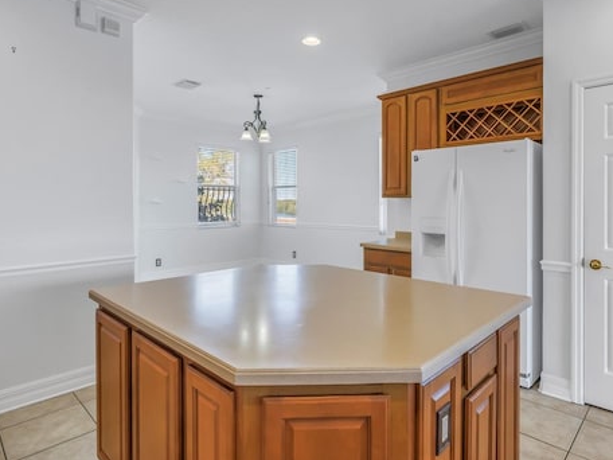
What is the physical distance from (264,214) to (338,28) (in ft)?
16.5

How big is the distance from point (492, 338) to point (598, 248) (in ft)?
5.15

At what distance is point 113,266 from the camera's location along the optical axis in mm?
3070

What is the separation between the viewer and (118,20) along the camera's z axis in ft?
9.76

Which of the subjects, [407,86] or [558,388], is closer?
[558,388]

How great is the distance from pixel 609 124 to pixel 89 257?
346cm

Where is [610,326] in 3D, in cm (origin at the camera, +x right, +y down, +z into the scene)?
(184, 58, 233)

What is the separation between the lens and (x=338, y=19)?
120 inches

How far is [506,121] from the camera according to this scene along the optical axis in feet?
10.4

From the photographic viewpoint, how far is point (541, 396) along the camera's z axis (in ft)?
8.51

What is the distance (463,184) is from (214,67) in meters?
2.77

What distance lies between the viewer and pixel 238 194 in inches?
303

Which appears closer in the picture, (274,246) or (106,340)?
(106,340)

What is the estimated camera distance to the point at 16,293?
8.81ft

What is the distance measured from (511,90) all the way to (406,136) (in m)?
1.05

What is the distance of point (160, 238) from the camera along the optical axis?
6.71m

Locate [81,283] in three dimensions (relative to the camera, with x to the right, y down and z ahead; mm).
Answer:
(-1524, 360, 2935)

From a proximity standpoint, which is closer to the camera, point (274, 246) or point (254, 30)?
point (254, 30)

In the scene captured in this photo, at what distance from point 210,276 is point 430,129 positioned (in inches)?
97.7

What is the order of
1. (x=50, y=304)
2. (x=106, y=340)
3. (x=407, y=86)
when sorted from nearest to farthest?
(x=106, y=340) < (x=50, y=304) < (x=407, y=86)

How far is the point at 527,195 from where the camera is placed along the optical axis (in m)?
2.64

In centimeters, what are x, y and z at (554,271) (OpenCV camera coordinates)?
(164, 27, 257)

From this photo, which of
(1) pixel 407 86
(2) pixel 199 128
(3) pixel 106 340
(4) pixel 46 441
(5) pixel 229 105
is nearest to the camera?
(3) pixel 106 340
